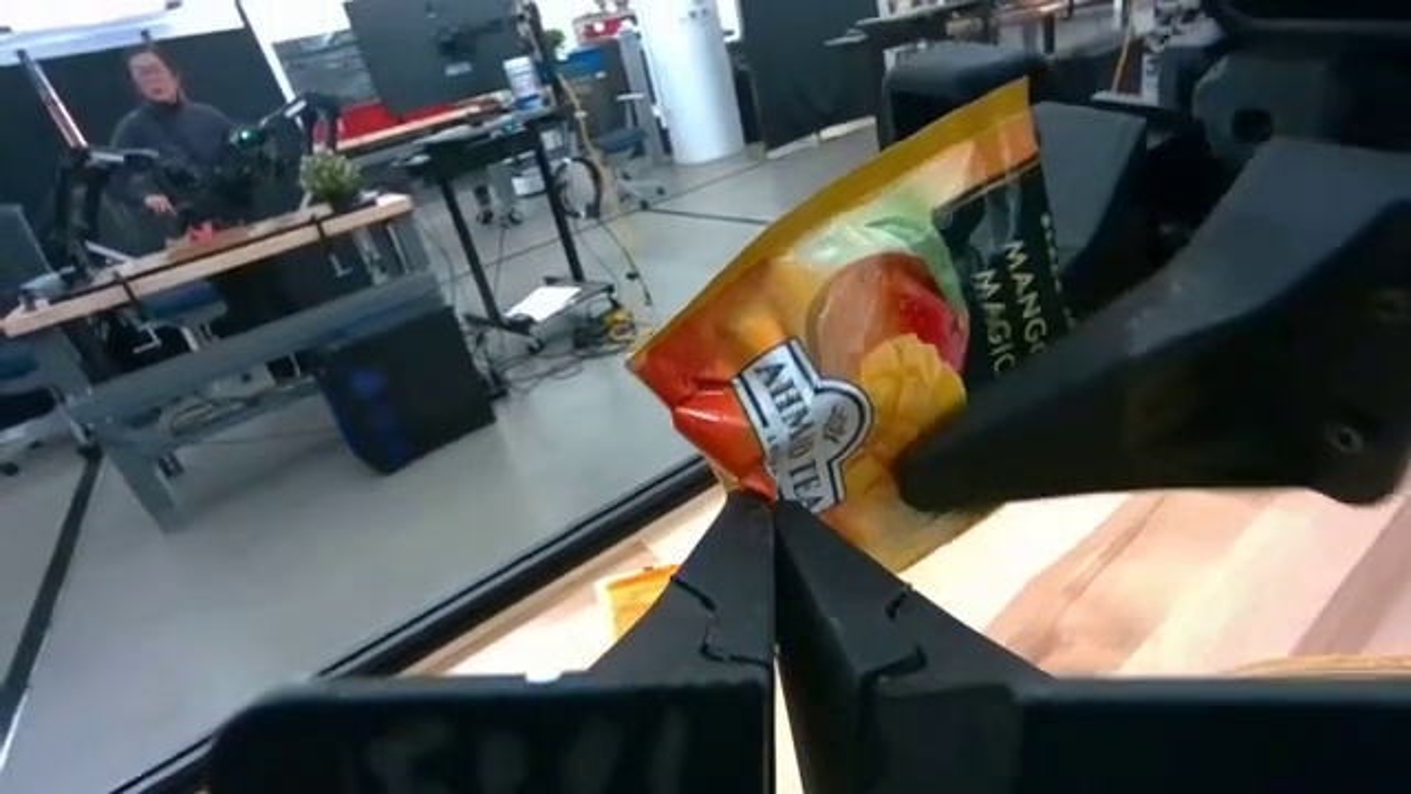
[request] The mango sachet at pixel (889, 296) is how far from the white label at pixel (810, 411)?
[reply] 23 mm
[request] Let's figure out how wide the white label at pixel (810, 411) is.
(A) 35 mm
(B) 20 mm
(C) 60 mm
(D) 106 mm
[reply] (B)
